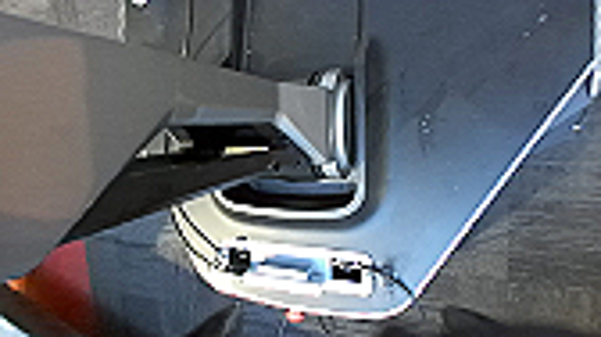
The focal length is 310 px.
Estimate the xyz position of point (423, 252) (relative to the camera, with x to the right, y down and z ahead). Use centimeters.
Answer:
(16.5, 10.2, 39.1)

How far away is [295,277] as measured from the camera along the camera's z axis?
41.5 centimetres

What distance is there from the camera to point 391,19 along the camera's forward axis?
399mm

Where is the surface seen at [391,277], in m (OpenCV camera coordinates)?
(0.128, 0.136, 0.400)

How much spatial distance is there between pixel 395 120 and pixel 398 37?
0.343 ft

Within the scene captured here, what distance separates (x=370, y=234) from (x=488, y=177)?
154mm

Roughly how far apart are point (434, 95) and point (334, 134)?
0.154 metres

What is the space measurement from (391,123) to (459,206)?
13.0 centimetres

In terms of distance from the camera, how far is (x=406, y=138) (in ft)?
1.298

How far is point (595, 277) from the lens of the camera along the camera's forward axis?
0.579m

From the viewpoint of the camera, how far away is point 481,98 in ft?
1.196

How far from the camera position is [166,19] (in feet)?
1.730

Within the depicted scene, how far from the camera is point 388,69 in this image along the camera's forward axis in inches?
15.84

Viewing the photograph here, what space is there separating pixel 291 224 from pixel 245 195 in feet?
0.287

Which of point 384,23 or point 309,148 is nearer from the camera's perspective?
point 309,148

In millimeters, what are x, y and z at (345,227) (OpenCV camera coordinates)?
(71, 75, 416)

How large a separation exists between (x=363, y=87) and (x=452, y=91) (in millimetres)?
106

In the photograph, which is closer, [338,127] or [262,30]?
[338,127]

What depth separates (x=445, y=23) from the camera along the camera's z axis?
37.6cm

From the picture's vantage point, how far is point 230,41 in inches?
19.25

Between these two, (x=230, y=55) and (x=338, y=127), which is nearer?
(x=338, y=127)
